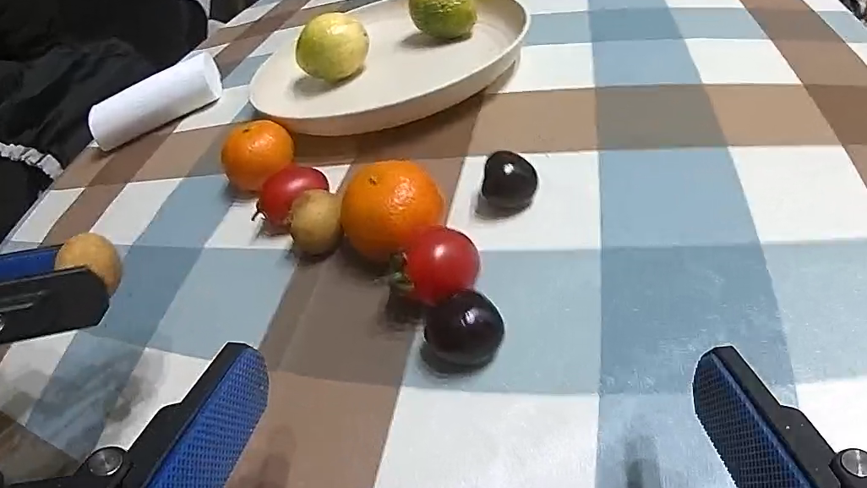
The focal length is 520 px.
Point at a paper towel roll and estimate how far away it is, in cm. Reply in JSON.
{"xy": [191, 83], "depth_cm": 37.0}
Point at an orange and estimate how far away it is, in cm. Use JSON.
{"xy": [393, 201], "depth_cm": 19.3}
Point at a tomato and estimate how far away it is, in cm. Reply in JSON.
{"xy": [439, 263], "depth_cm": 17.4}
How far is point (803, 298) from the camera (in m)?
0.160
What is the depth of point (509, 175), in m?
0.214
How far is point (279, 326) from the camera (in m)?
0.197
